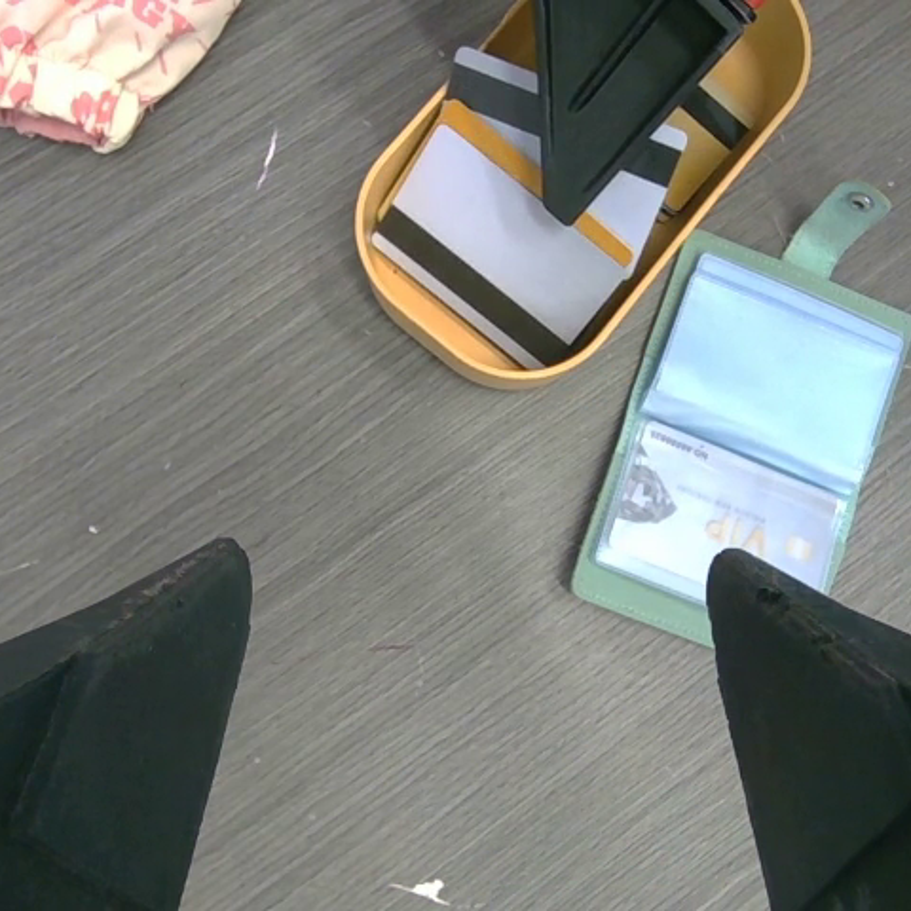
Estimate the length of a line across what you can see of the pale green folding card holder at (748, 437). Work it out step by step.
Physical size ≈ 18.1 cm
Opposite edges: (682, 639), (822, 203)
Size in the image = √((822 − 682)² + (639 − 203)²) = 458 px
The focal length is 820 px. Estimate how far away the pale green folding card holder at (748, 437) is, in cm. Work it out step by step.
Depth = focal length × physical size / size in the image = 820 × 18.1 / 458 = 32.4 cm
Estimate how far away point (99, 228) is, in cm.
31.8
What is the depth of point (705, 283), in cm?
32.9
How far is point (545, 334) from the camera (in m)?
0.31
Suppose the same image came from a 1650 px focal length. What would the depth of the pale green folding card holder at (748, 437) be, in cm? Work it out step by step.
Depth = focal length × physical size / size in the image = 1650 × 18.1 / 458 = 65.2 cm
